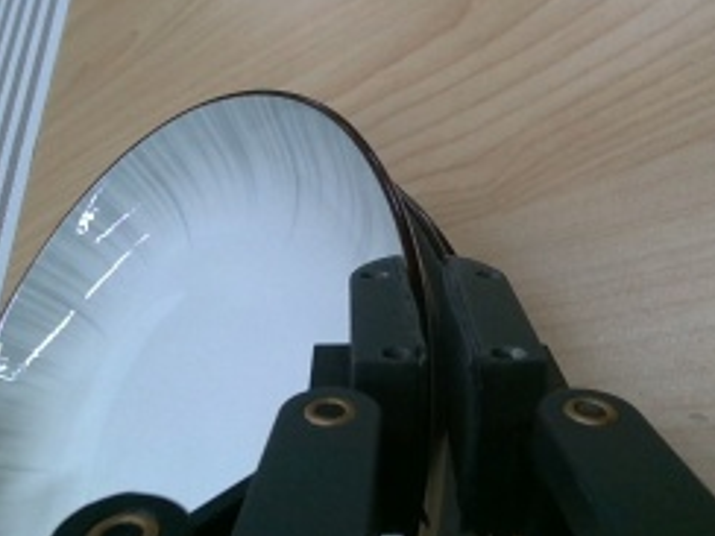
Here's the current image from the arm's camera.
[request] whats closer to the camera the plate at pixel <191, 332> or the surface at <27, 247>
[reply] Pretty sure it's the plate at pixel <191, 332>.
[request] what is distance of the surface at <493, 133> to the camera
(in centimeters)
[reply] Around 17.9 centimetres.
[request] I need the depth offset of the surface at <206, 89> relative to the surface at <710, 33>, please. (in centimeters)
[reply] Roughly 12.2 centimetres.
[request] Depth of the surface at <279, 13> from the viewer? (in centimeters)
[reply] I'd say 26.4 centimetres.
[request] how far between the surface at <493, 133> and the surface at <206, 89>
(in centimeters)
[reply] 14.6 centimetres or so.
[request] Work out how far the surface at <569, 443> is from the camera's viewpoint. (in centimeters)
[reply] That's 6.4 centimetres.
[request] Work out how far the surface at <534, 130> is from the camera's viewpoint. (in centimeters)
[reply] It's about 17.2 centimetres away.
[request] Work out how far the plate at pixel <191, 332> is from the surface at <569, 443>. (in centimeters)
[reply] Close to 14.7 centimetres.
